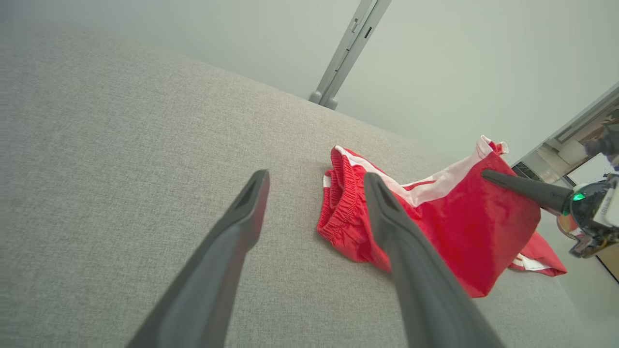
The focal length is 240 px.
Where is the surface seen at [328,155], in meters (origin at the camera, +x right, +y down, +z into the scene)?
(0.028, -0.015, 0.371)

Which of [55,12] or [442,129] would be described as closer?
[55,12]

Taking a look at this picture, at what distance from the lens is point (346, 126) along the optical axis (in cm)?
48.4

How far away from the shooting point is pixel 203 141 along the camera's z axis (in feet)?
0.93

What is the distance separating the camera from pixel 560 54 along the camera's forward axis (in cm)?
77.5

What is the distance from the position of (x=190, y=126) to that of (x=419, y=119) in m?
0.91

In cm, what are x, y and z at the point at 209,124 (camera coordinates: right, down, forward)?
(-13.2, -5.4, 30.6)

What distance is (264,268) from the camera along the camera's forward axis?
0.724 ft

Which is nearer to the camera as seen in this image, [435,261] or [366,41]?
[435,261]

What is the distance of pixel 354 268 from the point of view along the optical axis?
26.0cm

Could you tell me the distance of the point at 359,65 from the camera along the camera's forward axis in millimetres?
806

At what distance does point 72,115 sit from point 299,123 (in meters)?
0.29

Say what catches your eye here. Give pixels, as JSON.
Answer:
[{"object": "garment", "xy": [435, 212]}]

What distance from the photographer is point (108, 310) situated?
0.16 metres

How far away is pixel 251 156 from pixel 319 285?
169 millimetres

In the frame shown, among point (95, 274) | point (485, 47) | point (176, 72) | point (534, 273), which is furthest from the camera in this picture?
point (485, 47)

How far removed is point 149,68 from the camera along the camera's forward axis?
338 millimetres

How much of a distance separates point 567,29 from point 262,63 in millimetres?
1010
